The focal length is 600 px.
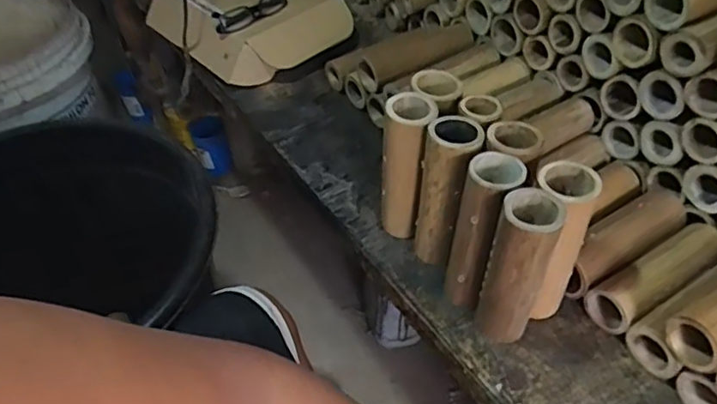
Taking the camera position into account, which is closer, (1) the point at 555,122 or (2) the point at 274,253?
(1) the point at 555,122

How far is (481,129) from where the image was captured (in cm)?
60.3

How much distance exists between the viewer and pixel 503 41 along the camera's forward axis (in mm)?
864

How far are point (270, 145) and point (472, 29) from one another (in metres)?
0.352

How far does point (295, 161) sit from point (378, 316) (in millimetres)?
429

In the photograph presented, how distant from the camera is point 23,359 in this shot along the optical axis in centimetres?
25.0

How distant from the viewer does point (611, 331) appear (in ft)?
2.108

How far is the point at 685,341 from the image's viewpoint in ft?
1.865

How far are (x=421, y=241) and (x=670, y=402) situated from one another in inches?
11.55

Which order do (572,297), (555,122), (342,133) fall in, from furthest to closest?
(342,133)
(555,122)
(572,297)

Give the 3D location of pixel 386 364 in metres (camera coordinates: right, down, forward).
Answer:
(0.055, 0.318, 1.191)

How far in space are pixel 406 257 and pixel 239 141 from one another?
0.921m

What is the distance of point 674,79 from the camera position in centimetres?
66.9

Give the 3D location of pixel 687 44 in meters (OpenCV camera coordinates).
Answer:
(0.341, -0.164, 0.624)

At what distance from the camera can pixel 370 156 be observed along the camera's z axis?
838 mm

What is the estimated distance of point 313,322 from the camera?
128.7cm

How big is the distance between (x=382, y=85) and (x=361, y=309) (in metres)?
0.580

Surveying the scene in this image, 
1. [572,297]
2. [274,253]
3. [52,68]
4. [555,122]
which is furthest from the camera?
[274,253]

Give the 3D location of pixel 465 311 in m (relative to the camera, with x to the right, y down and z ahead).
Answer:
(0.116, 0.119, 0.661)

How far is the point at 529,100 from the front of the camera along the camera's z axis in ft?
2.590

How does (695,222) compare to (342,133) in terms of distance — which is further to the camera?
(342,133)

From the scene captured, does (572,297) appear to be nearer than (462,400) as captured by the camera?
Yes

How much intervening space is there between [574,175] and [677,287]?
193 mm
